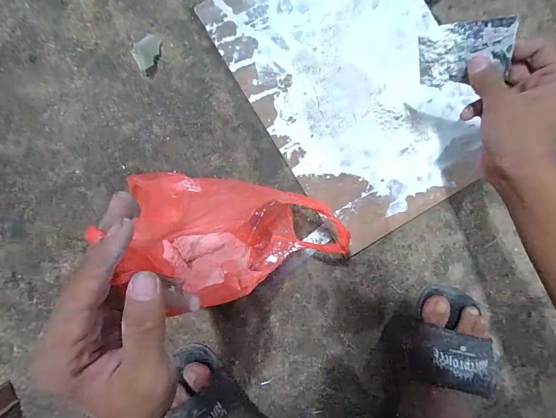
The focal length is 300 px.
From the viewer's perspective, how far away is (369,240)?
16.95 inches

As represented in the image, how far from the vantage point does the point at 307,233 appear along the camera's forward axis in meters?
0.438

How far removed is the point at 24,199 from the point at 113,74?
228 mm

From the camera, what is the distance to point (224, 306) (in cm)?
44.7

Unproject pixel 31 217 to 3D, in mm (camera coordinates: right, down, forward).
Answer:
(-370, 13, 447)

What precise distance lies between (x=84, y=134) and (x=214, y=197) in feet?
0.819

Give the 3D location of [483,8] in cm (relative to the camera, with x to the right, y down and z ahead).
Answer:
(28.8, -28.1, 41.7)

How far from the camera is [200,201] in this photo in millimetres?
341

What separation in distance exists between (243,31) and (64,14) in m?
0.273

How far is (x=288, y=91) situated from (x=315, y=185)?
5.46 inches

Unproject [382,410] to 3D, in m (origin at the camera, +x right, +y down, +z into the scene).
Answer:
(0.154, 0.296, 0.437)

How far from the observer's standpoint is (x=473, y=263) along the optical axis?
0.436 metres

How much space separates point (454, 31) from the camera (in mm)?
287

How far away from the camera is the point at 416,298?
1.430 feet

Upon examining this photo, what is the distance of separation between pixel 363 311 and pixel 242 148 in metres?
0.304

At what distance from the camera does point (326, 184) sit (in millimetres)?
428

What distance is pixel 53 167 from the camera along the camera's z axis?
0.447 meters

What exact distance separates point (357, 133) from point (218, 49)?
230 mm
